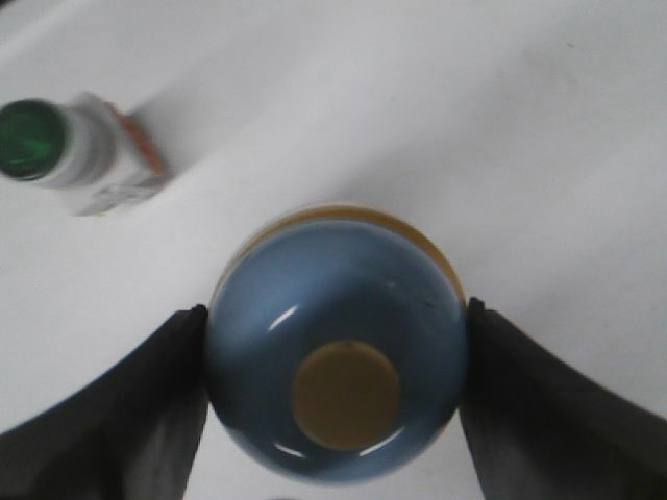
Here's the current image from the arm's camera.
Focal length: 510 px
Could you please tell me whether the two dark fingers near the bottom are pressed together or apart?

Apart

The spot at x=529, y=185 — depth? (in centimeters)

23.7 cm

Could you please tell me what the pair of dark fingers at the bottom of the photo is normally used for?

Gripping objects

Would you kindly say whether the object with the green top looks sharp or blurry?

Blurry

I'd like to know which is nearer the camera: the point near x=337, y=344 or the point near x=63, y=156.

the point near x=337, y=344

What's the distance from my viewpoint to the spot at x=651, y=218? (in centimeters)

23.7 cm

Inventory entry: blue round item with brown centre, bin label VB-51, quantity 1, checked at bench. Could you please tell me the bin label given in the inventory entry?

VB-51

